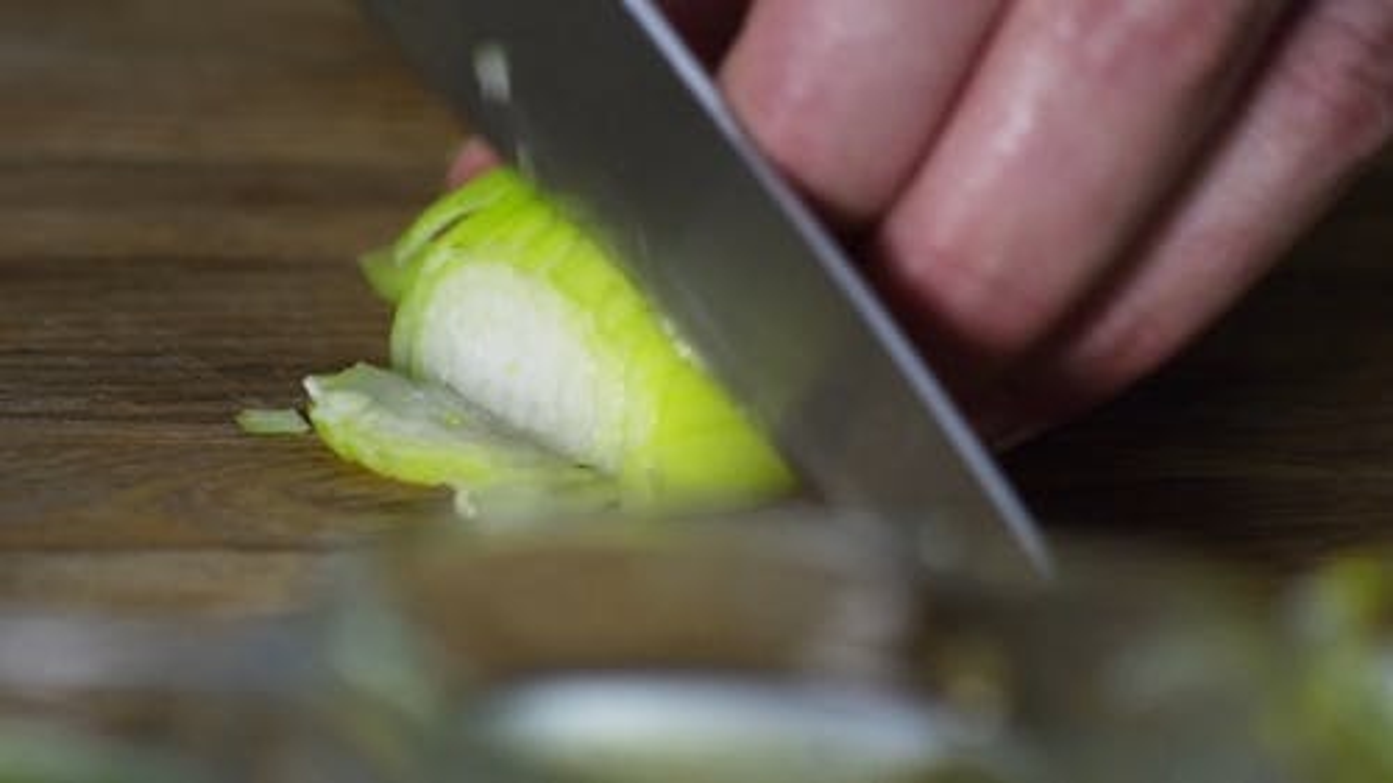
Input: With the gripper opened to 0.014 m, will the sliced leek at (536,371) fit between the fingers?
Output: No.
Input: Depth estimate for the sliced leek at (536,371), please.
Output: About 0.489 m.
